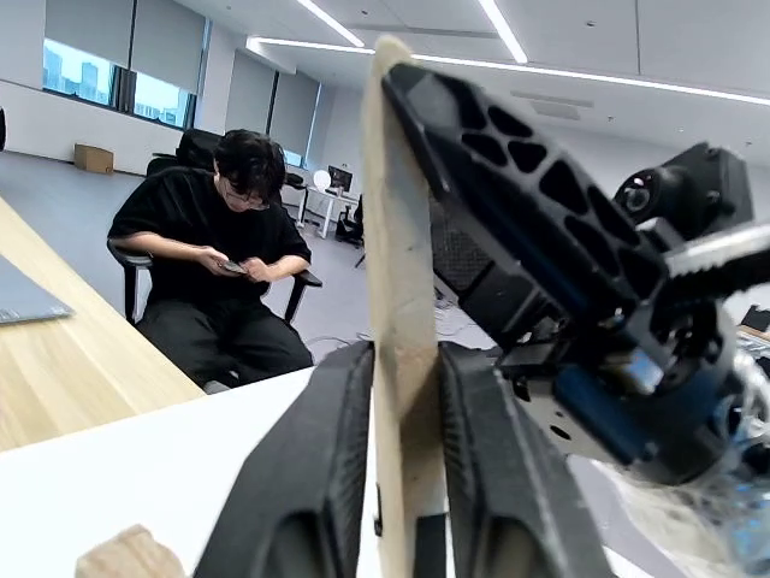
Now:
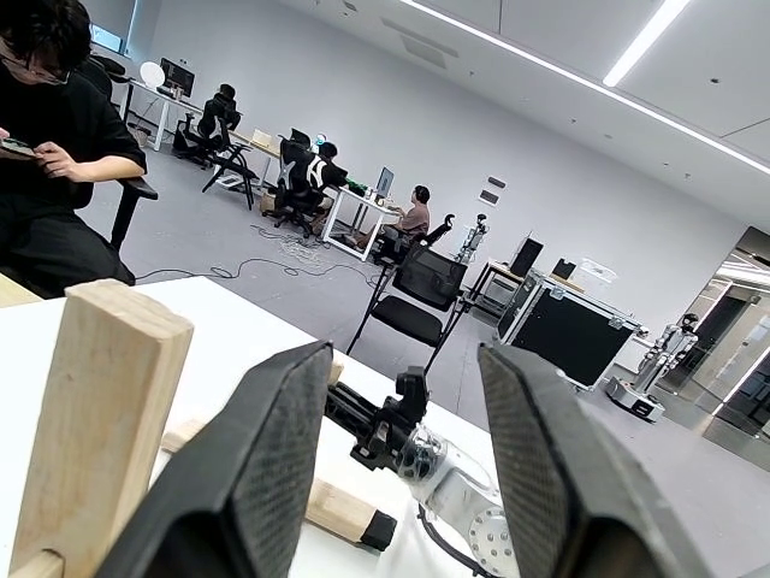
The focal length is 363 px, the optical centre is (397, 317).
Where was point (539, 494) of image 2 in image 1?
on the gripper
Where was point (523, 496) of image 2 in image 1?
on the gripper
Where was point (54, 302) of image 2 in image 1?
[218, 395]
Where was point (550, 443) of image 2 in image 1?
on the gripper
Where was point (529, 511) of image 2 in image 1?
on the gripper
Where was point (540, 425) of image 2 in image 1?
on the gripper
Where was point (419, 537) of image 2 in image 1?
out of view
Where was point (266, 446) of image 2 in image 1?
on the gripper
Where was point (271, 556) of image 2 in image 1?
on the gripper
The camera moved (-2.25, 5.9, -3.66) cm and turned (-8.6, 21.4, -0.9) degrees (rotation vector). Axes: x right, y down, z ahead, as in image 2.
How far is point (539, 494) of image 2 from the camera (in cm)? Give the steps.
Match in image 1: it moves with the camera, so can't triangulate
Depth ≈ 6.4 cm
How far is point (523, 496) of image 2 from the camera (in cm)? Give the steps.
Match in image 1: it moves with the camera, so can't triangulate
Depth ≈ 7.0 cm
